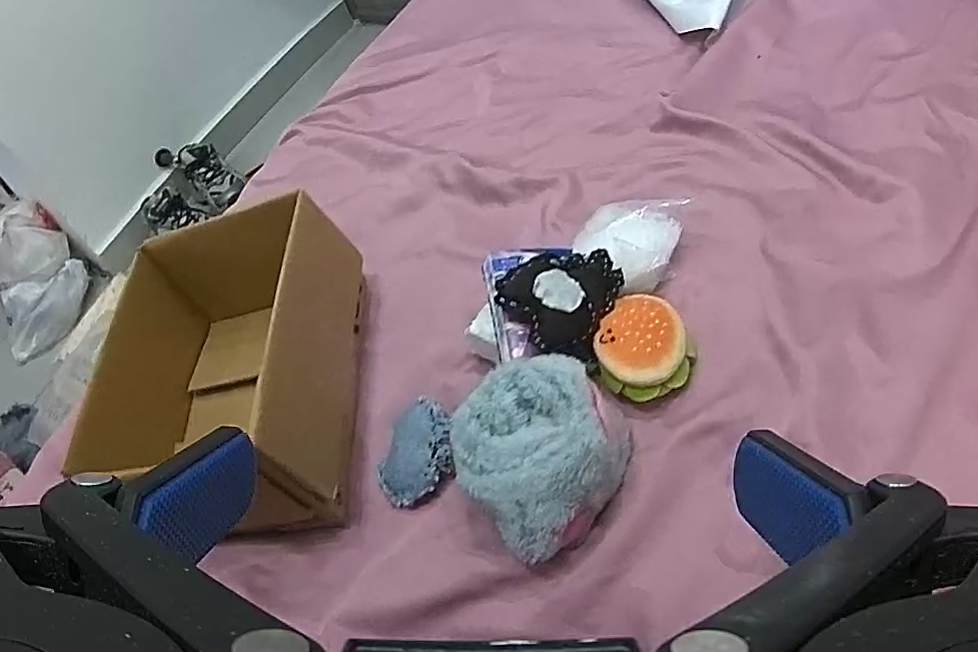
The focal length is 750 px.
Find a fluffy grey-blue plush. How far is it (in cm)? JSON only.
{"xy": [535, 454], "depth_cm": 32.1}
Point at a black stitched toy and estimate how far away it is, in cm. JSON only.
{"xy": [552, 328], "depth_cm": 38.3}
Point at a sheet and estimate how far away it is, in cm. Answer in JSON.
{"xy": [963, 255], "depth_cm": 35.4}
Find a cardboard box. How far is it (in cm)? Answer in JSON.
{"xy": [234, 322], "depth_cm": 55.0}
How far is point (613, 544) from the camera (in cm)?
33.4
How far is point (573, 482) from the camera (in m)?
0.32
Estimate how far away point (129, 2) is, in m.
1.38
